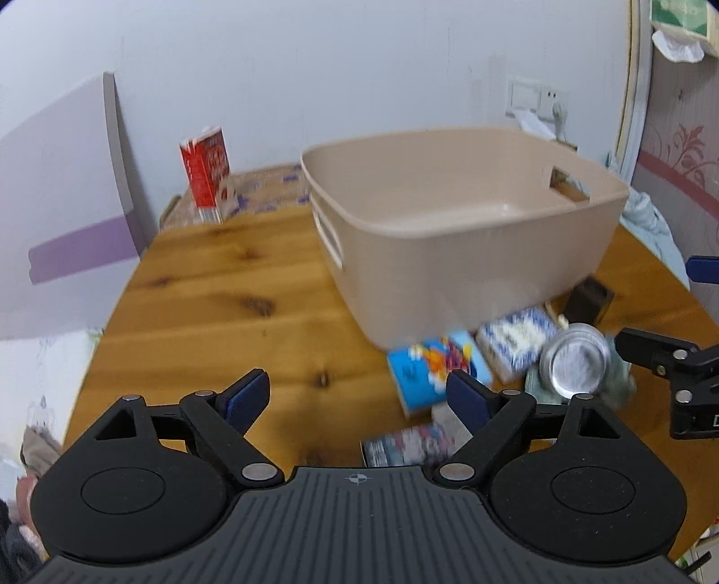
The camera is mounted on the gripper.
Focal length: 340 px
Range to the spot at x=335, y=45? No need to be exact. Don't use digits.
Four hundred eighty-five millimetres.
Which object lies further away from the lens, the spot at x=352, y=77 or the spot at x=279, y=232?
The spot at x=352, y=77.
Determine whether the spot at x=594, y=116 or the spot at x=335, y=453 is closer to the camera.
The spot at x=335, y=453.
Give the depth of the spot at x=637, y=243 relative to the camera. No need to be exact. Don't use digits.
Three hundred seventy-eight millimetres.
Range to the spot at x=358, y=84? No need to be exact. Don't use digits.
Five hundred forty-two millimetres.
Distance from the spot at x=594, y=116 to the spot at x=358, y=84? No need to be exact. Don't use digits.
Six hundred five millimetres.
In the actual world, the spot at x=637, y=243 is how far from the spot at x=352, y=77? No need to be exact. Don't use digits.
Five hundred sixty-eight millimetres.
